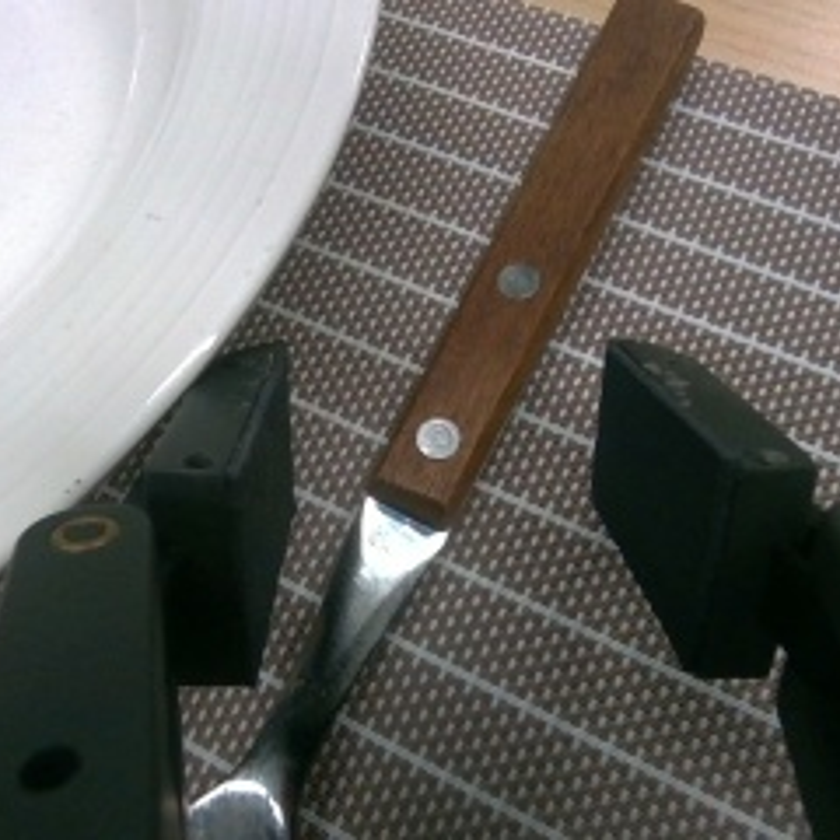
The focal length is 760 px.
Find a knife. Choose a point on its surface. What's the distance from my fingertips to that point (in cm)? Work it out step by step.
Where the fingertips would meet: at (450, 463), depth: about 11.2 cm
Knife: at (610, 113), depth: about 12.5 cm
Forward = object depth - fingertip depth = 12.5 - 11.2 = 1.3 cm
Right of the fingertips: about 2.7 cm
Down from the fingertips: about -5.7 cm
Total distance = sqrt(forward^2 + right^2 + down^2) = sqrt(1.3^2 + 2.7^2 + (-5.7)^2) = 6.4 cm
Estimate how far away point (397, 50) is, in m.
0.143
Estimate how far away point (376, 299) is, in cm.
12.6
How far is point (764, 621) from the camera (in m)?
0.075
